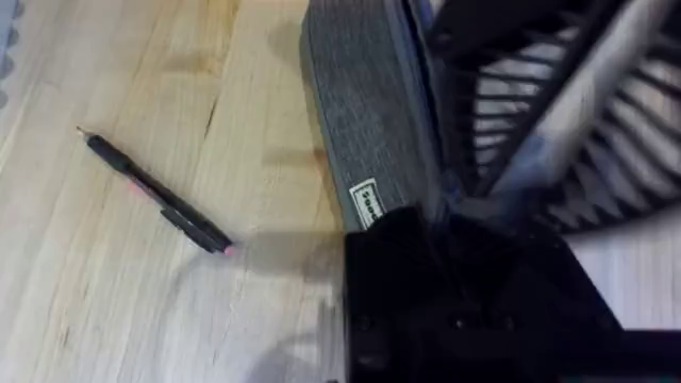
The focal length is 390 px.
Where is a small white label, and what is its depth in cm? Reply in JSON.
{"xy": [365, 190], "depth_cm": 21.9}
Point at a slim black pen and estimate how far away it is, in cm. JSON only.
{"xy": [183, 216], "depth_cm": 26.4}
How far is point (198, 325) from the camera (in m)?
0.255
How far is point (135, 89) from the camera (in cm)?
29.3
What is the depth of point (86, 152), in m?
0.281
